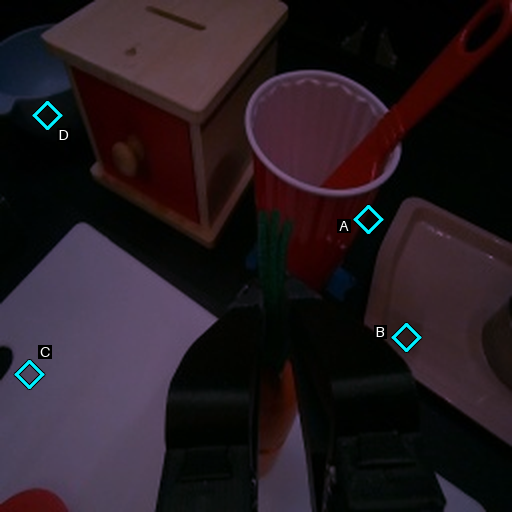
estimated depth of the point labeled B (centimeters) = 26.5
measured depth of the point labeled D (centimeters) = 32.5
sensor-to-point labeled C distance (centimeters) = 23.9
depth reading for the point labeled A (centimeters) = 33.3
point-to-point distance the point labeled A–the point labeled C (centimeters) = 32.4
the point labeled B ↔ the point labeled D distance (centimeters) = 38.8
